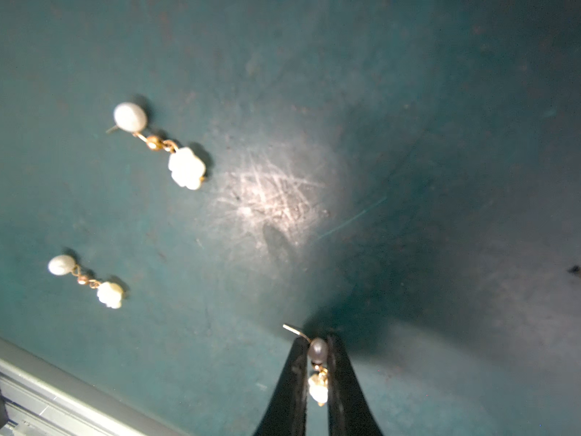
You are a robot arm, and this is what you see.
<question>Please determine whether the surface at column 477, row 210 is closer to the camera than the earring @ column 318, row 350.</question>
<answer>yes</answer>
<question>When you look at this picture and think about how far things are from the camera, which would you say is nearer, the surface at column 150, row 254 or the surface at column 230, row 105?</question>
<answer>the surface at column 230, row 105</answer>
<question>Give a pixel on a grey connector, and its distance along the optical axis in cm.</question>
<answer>not in the image</answer>
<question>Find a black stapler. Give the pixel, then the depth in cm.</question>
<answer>can't see any black stapler</answer>
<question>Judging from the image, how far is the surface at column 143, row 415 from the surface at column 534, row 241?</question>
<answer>21.0 cm</answer>
